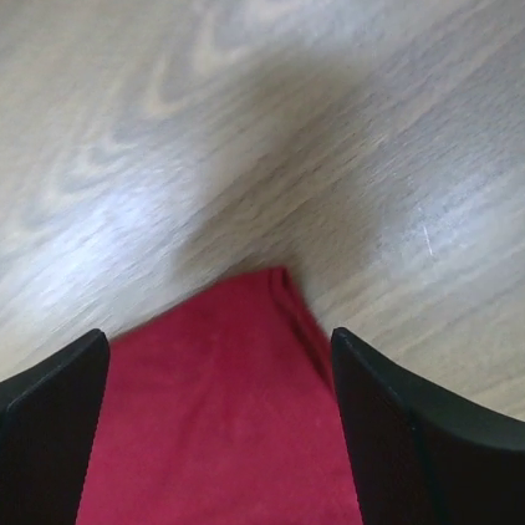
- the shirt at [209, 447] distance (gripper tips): 7.5 centimeters.
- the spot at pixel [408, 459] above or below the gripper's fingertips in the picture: Below.
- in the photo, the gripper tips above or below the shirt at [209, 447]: Above.
